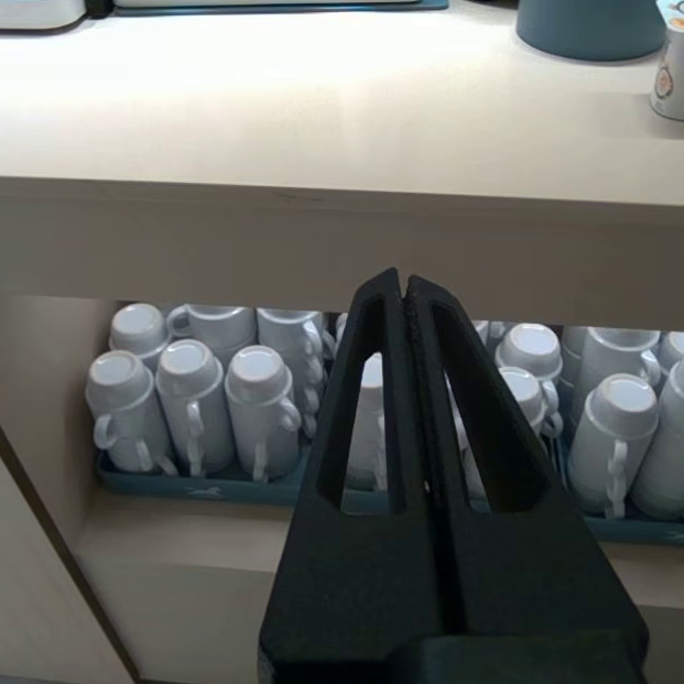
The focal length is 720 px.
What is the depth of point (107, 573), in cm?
81.6
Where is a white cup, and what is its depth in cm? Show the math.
Position in the image: (191, 370)
Edge pixels: (164, 412), (226, 403)
Span in the image = sqrt((226 - 164)^2 + (412 - 403)^2) = 63 px
Real span: about 6.6 cm
Depth = focal length * real span / span in the image = 720 * 6.6 / 63 = 75.4 cm
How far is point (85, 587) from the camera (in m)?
0.832
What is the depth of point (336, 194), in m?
0.418
